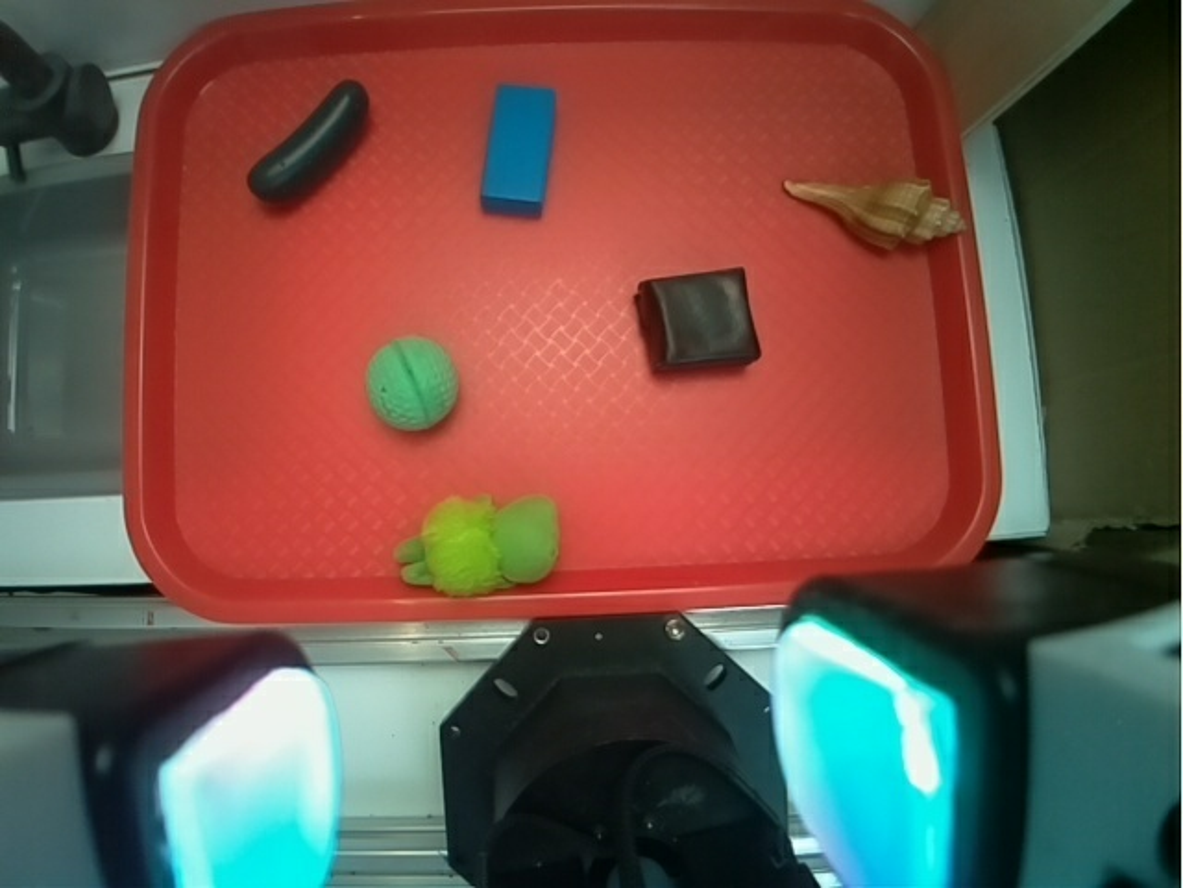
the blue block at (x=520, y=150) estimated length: 6.3 centimeters
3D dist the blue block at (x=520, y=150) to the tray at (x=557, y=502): 16.5 centimeters
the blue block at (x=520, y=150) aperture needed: 2.9 centimeters
